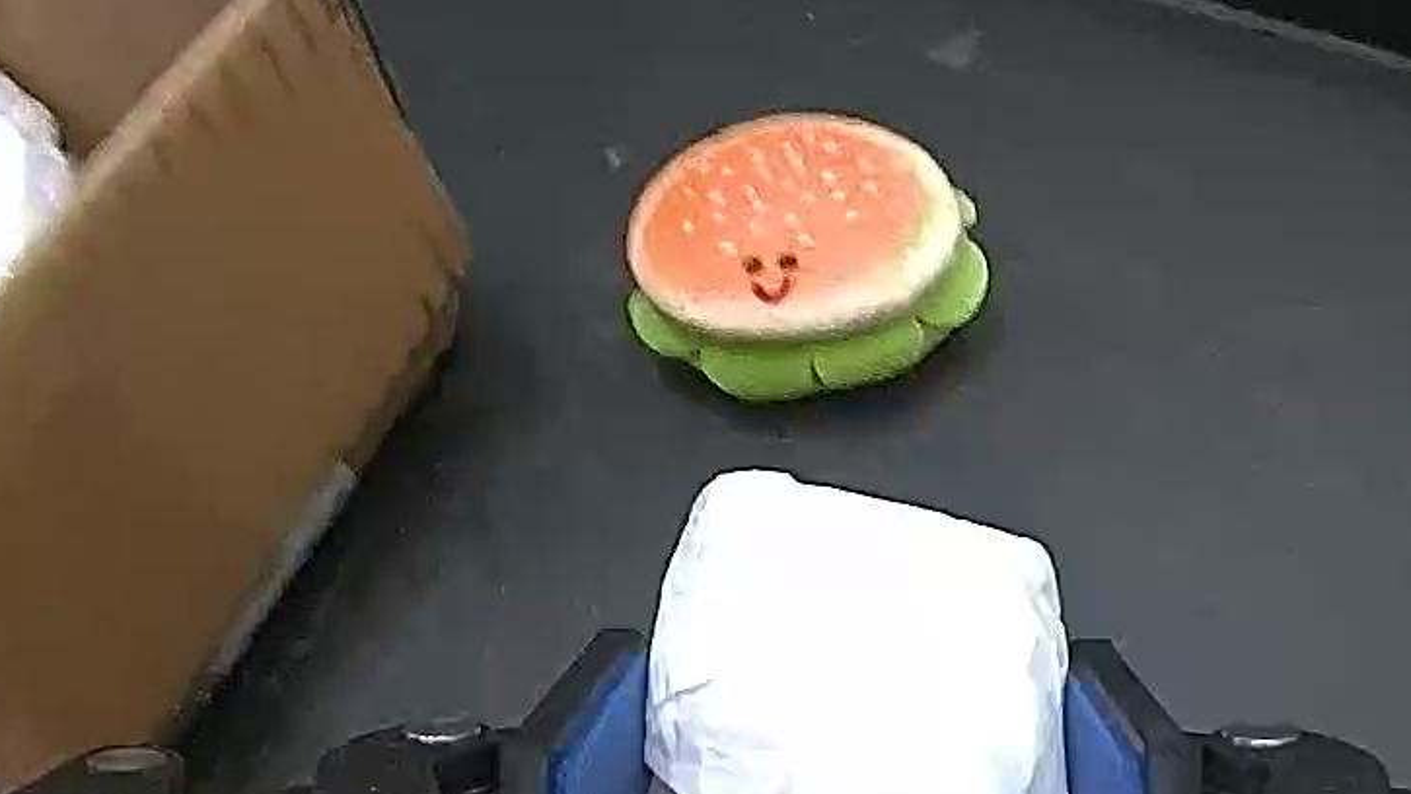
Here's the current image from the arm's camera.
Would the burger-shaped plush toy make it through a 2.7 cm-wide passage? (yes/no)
No

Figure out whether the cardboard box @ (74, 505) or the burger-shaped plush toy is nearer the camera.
The cardboard box, it seems.

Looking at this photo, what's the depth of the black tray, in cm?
25.3 cm.

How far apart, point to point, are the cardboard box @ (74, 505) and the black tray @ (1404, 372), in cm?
Best guess: 22.3 cm.

